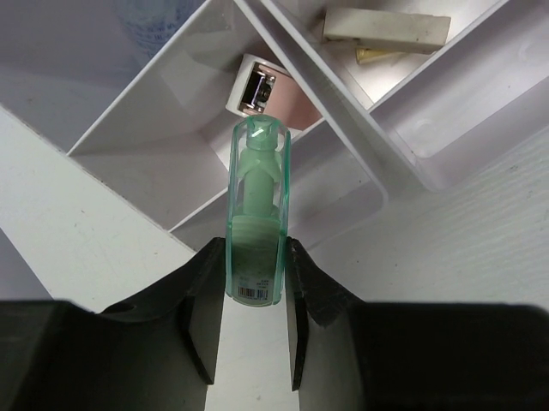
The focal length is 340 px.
From the lens, the point at (88, 119) is about sixteen centimetres away.
From where the picture was taken, the containers at (330, 98) are about thirteen centimetres away.
Along the camera's viewing axis, the point at (290, 217) is twenty-four centimetres out.
Of the point at (52, 286) and the point at (228, 31), nearest the camera position is the point at (228, 31).
Along the camera's viewing axis, the point at (120, 258) is thirty-one centimetres out.
The real-world distance between the containers at (330, 98) and the point at (52, 286) is approximately thirty-five centimetres.
The camera's distance to the point at (290, 125) comes out to sixteen centimetres.
